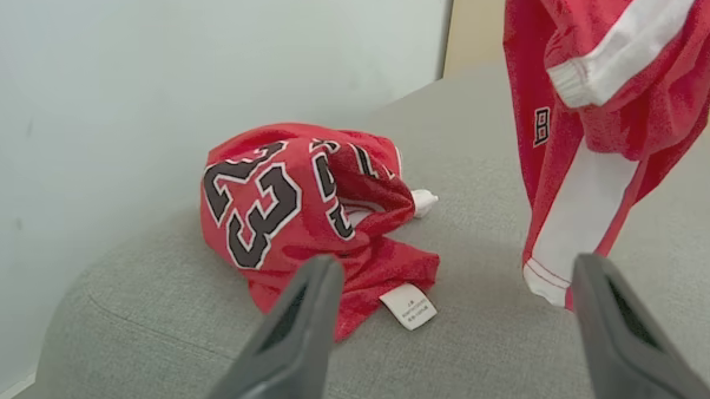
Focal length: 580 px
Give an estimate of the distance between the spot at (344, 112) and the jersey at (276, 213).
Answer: 88.2 cm
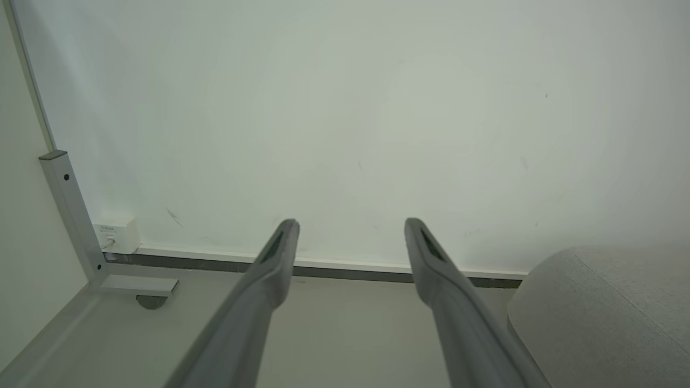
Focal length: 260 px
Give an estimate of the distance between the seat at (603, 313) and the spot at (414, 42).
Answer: 60.6 cm
